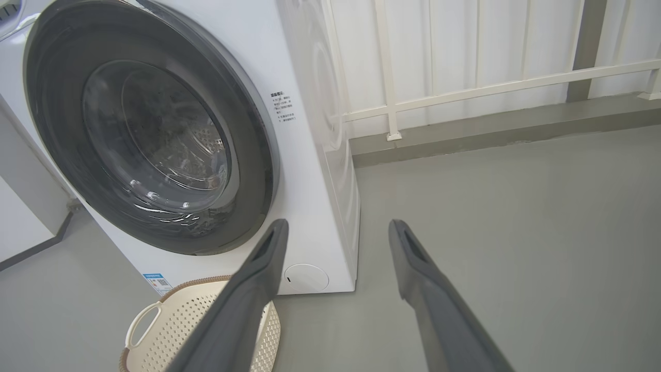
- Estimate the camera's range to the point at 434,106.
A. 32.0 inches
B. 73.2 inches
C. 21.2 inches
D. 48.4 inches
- D
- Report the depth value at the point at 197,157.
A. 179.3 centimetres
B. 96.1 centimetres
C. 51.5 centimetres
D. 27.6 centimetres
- C
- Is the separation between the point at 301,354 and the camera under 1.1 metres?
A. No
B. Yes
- B
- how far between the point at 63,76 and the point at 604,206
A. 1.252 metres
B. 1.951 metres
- A
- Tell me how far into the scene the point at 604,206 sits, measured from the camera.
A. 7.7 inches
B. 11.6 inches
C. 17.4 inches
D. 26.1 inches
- D
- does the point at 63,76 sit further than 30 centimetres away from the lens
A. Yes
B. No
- A
